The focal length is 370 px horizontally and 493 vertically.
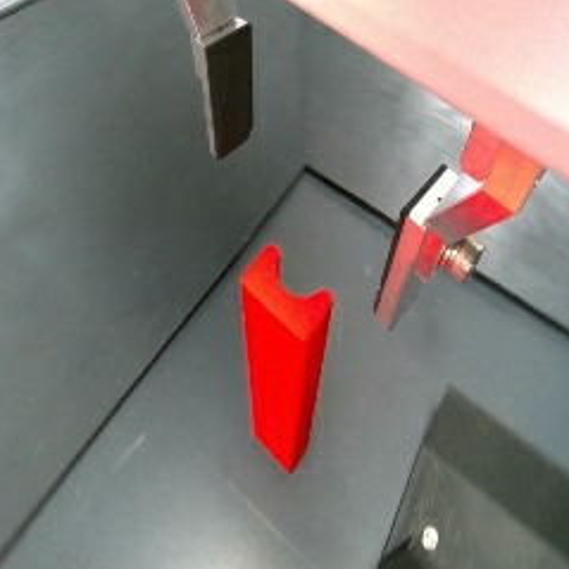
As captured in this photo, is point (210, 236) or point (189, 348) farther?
point (210, 236)

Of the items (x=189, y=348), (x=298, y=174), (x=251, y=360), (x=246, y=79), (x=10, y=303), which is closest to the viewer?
(x=246, y=79)

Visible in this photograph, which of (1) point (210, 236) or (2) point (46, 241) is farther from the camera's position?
(1) point (210, 236)

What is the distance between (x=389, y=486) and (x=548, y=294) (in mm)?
202

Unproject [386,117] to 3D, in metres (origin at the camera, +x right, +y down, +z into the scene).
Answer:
(0.106, -0.129, 0.386)

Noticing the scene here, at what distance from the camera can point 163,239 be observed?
0.316 meters

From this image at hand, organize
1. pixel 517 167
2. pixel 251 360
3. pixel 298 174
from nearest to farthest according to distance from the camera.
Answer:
pixel 517 167 < pixel 251 360 < pixel 298 174

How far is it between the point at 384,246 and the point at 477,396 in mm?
136

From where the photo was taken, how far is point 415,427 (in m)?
0.298

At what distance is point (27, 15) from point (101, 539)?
0.921 ft

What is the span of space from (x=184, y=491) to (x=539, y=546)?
249mm

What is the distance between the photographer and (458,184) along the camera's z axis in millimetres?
104

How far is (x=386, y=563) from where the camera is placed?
0.230m

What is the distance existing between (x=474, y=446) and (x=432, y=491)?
0.130 ft

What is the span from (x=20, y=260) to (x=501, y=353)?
1.270 feet

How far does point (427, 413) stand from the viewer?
0.304 metres

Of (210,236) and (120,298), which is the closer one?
(120,298)

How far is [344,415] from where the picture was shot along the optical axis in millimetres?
301

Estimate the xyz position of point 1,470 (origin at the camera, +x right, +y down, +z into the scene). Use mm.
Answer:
(-190, 93, 244)

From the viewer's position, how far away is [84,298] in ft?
0.909

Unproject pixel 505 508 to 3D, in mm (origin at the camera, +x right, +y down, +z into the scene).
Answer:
(157, 119, 264)

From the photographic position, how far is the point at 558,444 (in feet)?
0.967

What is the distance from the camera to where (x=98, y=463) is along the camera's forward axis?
278 millimetres
